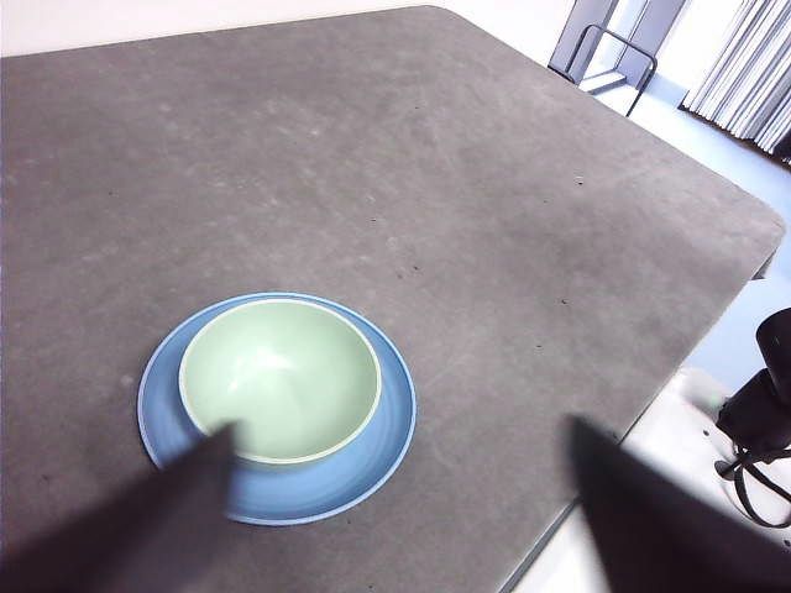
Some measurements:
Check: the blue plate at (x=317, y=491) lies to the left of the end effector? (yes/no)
Yes
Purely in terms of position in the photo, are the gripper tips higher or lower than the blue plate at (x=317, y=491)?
Higher
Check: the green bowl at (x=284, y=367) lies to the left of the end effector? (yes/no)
Yes
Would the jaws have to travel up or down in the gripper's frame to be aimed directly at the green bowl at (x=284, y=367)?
Down
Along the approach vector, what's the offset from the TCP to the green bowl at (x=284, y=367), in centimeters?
30.0 cm
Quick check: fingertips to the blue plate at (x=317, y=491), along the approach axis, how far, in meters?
0.213 m
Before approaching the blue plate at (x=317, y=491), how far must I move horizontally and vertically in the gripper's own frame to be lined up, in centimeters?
6.2 cm to the left and 19.1 cm down
